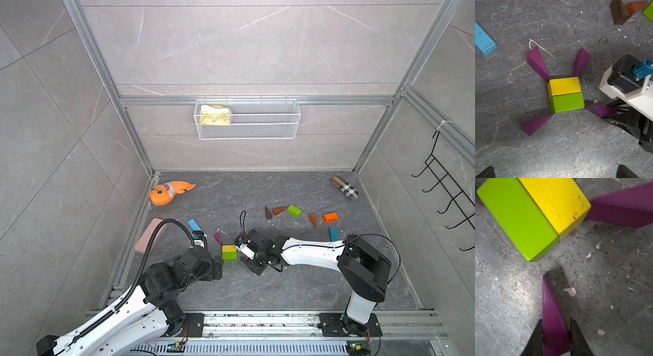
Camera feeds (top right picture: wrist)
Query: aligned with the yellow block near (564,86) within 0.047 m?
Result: yes
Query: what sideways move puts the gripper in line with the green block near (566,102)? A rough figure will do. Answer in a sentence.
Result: In the left-right direction, the green block near (566,102) is displaced from the claw by 0.02 m to the right.
